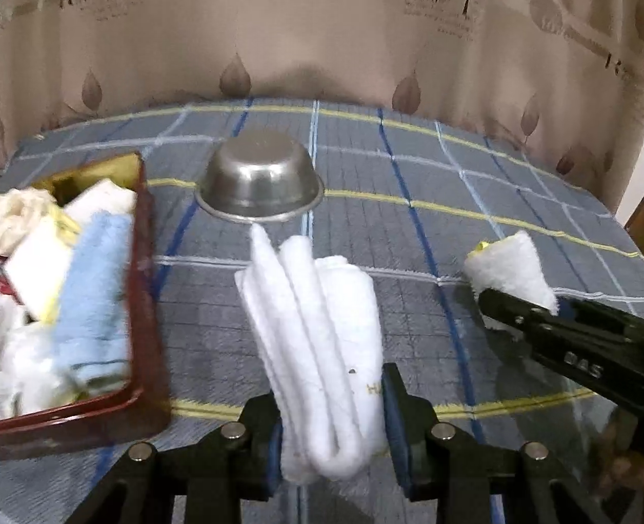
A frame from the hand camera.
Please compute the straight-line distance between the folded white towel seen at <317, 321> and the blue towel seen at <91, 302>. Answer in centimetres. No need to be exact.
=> 12 cm or so.
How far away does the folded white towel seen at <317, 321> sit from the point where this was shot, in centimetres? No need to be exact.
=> It's about 10 cm away.
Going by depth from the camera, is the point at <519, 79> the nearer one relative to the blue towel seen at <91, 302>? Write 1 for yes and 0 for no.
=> 0
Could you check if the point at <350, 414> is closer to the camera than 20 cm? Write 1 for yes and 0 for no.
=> 1
